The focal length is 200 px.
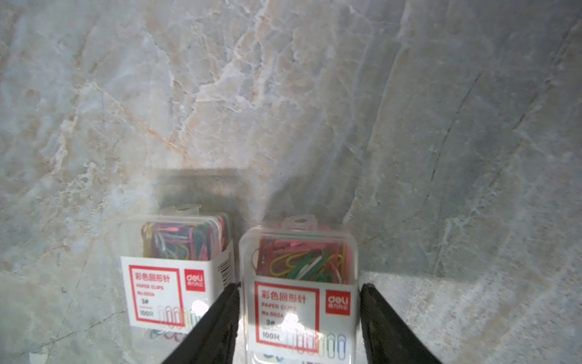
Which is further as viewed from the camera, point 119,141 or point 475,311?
point 119,141

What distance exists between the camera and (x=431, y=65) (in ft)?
0.302

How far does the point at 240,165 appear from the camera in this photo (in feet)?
0.367

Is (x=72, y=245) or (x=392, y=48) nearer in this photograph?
(x=392, y=48)

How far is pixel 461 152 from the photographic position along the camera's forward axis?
94 millimetres

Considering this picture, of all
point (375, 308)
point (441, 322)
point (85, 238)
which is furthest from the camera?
point (85, 238)

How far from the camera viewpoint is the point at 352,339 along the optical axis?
0.087m

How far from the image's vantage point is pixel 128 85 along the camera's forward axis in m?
0.117

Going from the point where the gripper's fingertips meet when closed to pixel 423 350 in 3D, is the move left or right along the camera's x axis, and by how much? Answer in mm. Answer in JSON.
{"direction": "right", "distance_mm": 38}

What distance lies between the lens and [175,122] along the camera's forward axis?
0.115m

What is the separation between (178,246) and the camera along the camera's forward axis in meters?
0.097

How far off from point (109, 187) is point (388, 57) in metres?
0.172

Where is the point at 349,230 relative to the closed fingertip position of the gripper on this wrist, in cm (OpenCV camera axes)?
(2.7, -2.7, 1.1)

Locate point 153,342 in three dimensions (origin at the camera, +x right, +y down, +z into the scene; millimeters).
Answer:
(-95, 101, 136)

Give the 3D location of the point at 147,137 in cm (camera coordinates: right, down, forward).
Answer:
(-8.6, -2.3, 11.9)

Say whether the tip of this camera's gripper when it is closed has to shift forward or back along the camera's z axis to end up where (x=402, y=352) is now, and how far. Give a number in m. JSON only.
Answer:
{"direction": "back", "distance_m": 0.034}

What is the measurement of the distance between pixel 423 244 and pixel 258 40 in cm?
12.6

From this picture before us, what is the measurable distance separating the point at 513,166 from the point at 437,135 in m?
0.035

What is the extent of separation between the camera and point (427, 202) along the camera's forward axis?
99 mm

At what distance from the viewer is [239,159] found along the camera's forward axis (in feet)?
0.366

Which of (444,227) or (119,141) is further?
(119,141)

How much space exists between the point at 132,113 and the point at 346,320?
0.494 feet

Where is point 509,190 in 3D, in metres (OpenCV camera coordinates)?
(0.097, 0.004, 0.093)

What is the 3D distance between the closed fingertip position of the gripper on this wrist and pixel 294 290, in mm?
10

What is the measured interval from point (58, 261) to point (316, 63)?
0.678 feet

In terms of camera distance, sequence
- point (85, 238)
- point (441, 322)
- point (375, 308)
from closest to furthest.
1. point (375, 308)
2. point (441, 322)
3. point (85, 238)

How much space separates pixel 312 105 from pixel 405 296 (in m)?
0.103
